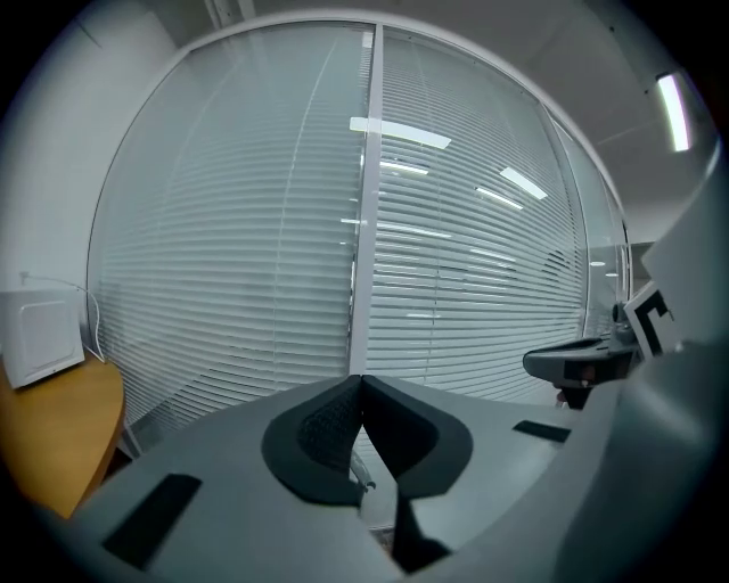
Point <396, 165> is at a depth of 32.3 centimetres.
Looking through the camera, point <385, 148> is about 31.9 centimetres away.
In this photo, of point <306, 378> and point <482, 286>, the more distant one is point <482, 286>.
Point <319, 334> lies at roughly 30.8 centimetres from the camera.
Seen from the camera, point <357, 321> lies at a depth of 31.1 centimetres.
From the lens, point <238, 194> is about 28.1 centimetres away.
